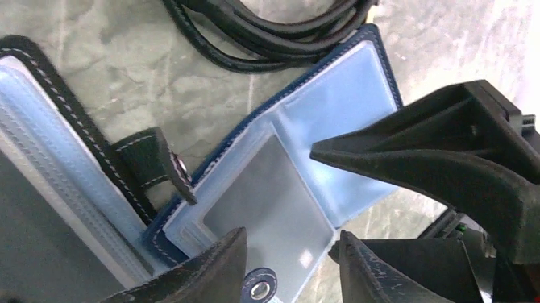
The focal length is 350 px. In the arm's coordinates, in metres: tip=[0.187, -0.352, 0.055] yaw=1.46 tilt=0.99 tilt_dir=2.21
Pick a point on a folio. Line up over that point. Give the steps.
Folio: pixel (38, 145)
Where the gripper would land: (255, 222)
Error right in the picture ≈ -0.076 m
Error up in the picture ≈ 0.044 m
Picture right, in the arm's axes = (cos(yaw), sin(yaw)) = (cos(1.46), sin(1.46)) = (0.111, 0.994)
Picture up, in the arm's axes = (-sin(yaw), cos(yaw)) = (-0.994, 0.111)
Move = error right · picture right + error up · picture up = -0.076 · (0.111, 0.994) + 0.044 · (-0.994, 0.111) = (-0.052, -0.071) m
New position = tip + move = (0.187, -0.352) + (-0.052, -0.071) = (0.135, -0.423) m
Length of the move = √((-0.052)² + (-0.071)²) = 0.088 m
Already lined up (within 0.02 m)? 0.088 ≥ 0.02, so no
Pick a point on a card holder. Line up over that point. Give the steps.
Card holder: pixel (334, 112)
Where the gripper would land: (255, 222)
Error right in the picture ≈ 0.043 m
Error up in the picture ≈ 0.050 m
Picture right, in the arm's axes = (cos(yaw), sin(yaw)) = (cos(1.46), sin(1.46)) = (0.111, 0.994)
Picture up, in the arm's axes = (-sin(yaw), cos(yaw)) = (-0.994, 0.111)
Move = error right · picture right + error up · picture up = 0.043 · (0.111, 0.994) + 0.050 · (-0.994, 0.111) = (-0.045, 0.048) m
New position = tip + move = (0.187, -0.352) + (-0.045, 0.048) = (0.142, -0.304) m
Length of the move = √((-0.045)² + 0.048²) = 0.066 m
Already lined up (within 0.02 m)? 0.066 ≥ 0.02, so no
